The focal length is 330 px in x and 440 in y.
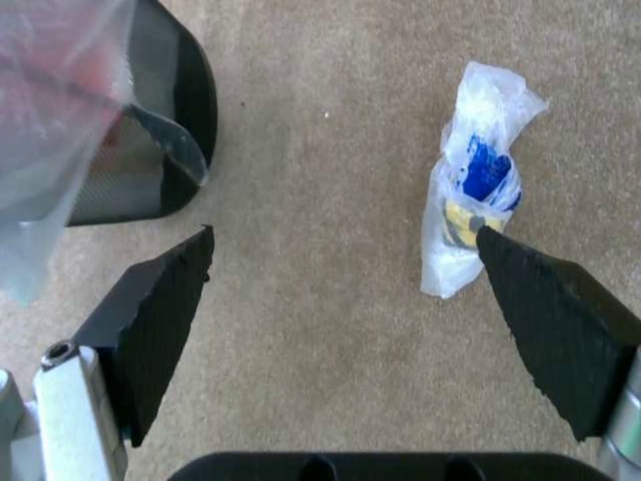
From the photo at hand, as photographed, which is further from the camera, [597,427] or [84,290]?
[84,290]

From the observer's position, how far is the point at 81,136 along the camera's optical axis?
0.202 meters

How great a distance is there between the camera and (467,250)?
279 millimetres

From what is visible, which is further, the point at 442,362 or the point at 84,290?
the point at 84,290

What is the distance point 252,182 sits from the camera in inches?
16.40

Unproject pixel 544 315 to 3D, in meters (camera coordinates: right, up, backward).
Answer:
(0.062, -0.016, -0.090)

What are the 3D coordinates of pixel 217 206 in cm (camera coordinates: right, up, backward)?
(-13.6, 3.2, -42.5)

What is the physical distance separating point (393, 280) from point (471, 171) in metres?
0.111

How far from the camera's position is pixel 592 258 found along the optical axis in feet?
0.954

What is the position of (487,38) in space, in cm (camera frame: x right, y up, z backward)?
(18.8, 17.1, -36.7)

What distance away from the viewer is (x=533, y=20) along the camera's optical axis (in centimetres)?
35.5

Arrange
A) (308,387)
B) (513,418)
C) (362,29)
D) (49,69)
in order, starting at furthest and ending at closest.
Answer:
1. (362,29)
2. (308,387)
3. (513,418)
4. (49,69)

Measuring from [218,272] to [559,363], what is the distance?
373 millimetres

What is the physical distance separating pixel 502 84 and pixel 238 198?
0.304m

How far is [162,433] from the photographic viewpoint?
378 millimetres

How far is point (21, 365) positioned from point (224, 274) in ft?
1.103

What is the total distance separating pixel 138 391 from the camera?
3.01 inches

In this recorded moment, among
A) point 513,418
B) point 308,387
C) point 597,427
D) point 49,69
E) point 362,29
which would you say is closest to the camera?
point 597,427

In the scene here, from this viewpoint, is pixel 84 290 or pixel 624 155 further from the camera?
pixel 84 290

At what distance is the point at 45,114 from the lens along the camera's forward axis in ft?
0.616

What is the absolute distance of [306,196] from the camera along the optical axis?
39.1cm

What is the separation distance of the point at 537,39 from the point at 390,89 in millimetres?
158

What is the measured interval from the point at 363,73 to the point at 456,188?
18.2 centimetres
